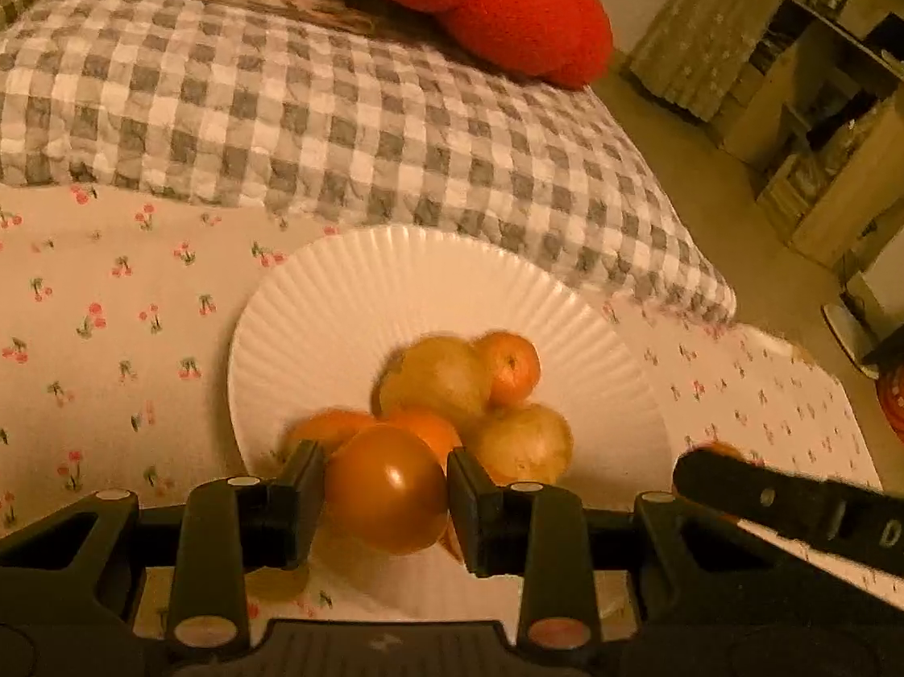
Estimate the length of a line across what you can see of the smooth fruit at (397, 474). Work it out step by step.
Actual size ≈ 3.0 cm
Endpoints: (361, 540), (418, 438)
Size in pixels = sqrt((418 - 361)^2 + (540 - 438)^2) = 117 px
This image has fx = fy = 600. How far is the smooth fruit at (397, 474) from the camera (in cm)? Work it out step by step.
Distance from the camera = focal length * actual size / size in pixels = 600 * 3.0 / 117 = 15.4 cm
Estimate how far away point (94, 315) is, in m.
0.267
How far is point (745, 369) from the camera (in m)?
0.418
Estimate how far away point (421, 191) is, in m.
0.359
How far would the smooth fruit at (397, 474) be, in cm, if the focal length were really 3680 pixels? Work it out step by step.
Distance from the camera = focal length * actual size / size in pixels = 3680 * 3.0 / 117 = 94.4 cm
